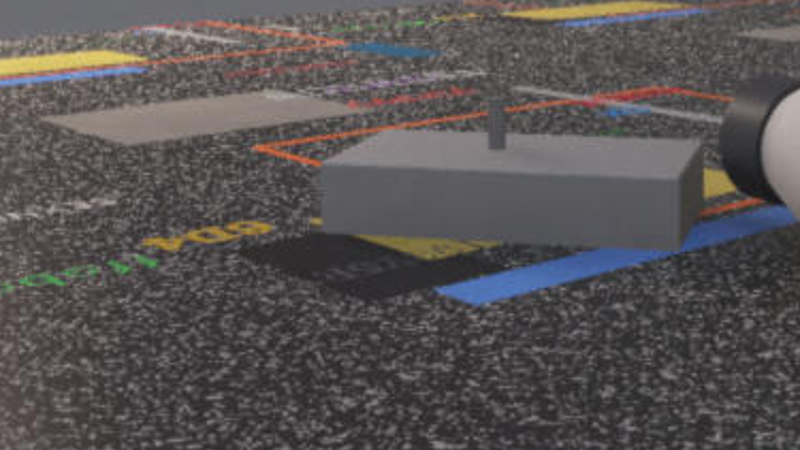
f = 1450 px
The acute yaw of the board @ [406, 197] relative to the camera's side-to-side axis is 19 degrees.
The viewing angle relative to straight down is 76 degrees.
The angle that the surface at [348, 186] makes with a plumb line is 0 degrees.
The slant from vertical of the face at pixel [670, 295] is 90 degrees.
